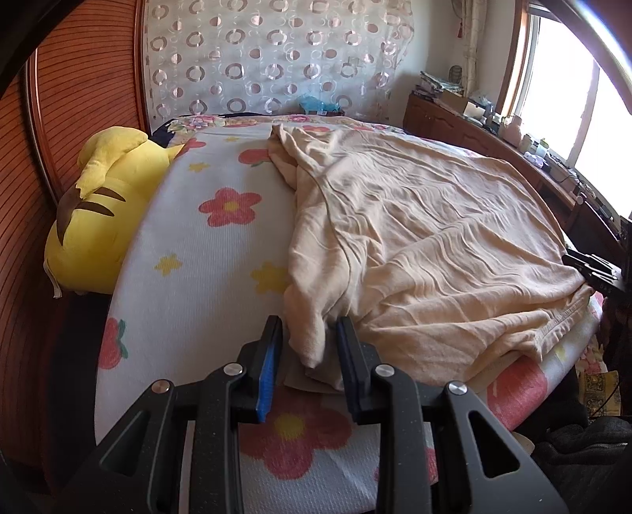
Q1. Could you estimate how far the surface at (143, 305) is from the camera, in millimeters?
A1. The surface at (143, 305) has a depth from the camera of 123 millimeters.

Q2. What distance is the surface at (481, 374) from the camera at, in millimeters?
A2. The camera is separated from the surface at (481, 374) by 106 millimeters.

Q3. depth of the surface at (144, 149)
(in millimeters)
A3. The depth of the surface at (144, 149) is 372 millimeters.

